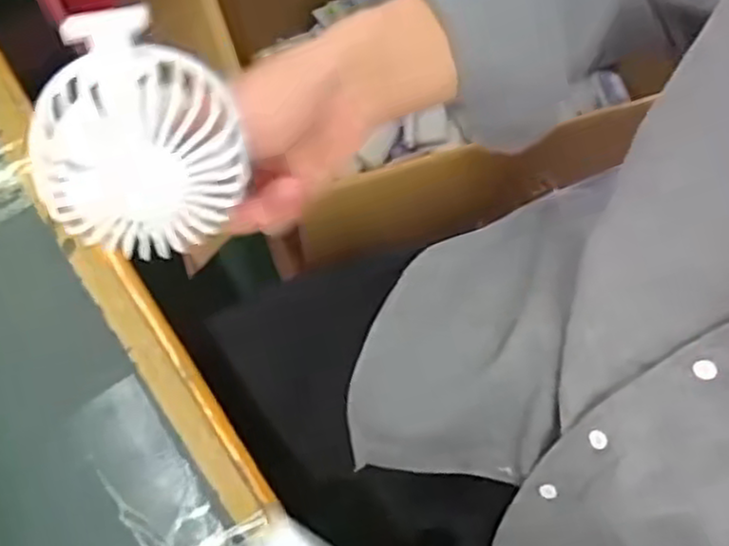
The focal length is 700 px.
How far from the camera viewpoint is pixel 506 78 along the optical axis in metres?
0.398

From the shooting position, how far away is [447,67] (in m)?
0.364

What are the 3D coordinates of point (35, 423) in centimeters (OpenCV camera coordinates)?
(-18.4, 8.4, 37.4)

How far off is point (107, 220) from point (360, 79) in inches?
5.49

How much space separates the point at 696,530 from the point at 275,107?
0.319 metres

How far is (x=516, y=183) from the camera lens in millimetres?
648

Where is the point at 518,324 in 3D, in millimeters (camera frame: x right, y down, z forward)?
(97, 33, 465)

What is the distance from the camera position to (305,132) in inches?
13.06

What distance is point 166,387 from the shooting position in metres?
0.389

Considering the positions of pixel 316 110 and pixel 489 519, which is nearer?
pixel 316 110

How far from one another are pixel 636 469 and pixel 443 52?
0.832 ft

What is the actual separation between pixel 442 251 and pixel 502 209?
0.153 meters

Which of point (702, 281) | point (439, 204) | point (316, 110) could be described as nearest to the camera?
point (316, 110)

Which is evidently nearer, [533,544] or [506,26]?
[506,26]

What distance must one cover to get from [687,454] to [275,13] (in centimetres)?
81.9

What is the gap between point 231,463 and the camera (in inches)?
14.97

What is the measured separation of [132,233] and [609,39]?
0.895 ft

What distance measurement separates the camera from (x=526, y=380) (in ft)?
1.512

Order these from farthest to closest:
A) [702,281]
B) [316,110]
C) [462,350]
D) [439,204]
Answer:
[439,204] > [462,350] > [702,281] > [316,110]

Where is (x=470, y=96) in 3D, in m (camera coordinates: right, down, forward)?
(0.057, -0.099, 0.403)

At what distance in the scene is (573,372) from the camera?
0.443 meters

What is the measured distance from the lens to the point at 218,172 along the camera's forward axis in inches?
11.11

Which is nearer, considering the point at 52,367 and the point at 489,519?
the point at 52,367
